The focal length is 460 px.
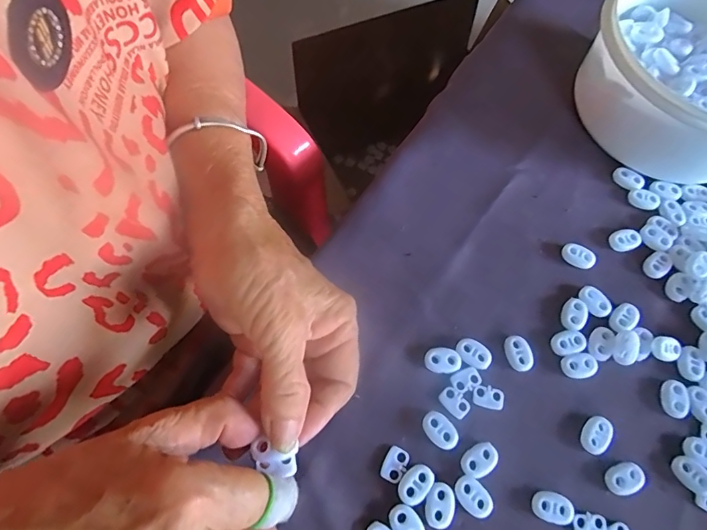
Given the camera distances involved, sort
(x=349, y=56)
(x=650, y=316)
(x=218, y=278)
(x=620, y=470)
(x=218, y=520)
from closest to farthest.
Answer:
1. (x=218, y=520)
2. (x=218, y=278)
3. (x=620, y=470)
4. (x=650, y=316)
5. (x=349, y=56)

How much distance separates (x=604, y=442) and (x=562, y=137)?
9.06 inches

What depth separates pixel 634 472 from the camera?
0.862 feet

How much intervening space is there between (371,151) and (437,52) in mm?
229

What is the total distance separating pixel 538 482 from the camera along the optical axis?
263 millimetres

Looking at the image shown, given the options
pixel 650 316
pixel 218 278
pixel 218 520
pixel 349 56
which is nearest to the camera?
pixel 218 520

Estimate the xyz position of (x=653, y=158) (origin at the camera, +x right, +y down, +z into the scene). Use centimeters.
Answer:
(21.8, -7.8, 33.4)

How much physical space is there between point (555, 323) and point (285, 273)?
189mm

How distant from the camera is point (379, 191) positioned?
34.7 centimetres

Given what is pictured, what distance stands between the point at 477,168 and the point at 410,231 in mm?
78

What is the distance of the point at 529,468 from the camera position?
0.266 m

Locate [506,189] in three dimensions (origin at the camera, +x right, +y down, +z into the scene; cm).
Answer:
(11.4, -5.6, 34.2)

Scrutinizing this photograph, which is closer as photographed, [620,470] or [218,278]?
[218,278]

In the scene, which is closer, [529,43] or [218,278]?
[218,278]

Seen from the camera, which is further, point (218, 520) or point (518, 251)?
point (518, 251)

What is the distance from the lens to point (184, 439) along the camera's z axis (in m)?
0.197

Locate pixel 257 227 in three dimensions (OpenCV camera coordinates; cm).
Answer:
(-4.7, -1.8, 22.4)

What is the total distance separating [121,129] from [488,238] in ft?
0.771

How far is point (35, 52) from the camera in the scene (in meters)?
0.167

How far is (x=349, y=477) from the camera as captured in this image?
25.8 cm

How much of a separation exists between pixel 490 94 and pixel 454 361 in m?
0.233

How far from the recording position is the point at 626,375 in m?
0.291

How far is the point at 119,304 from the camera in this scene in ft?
0.829
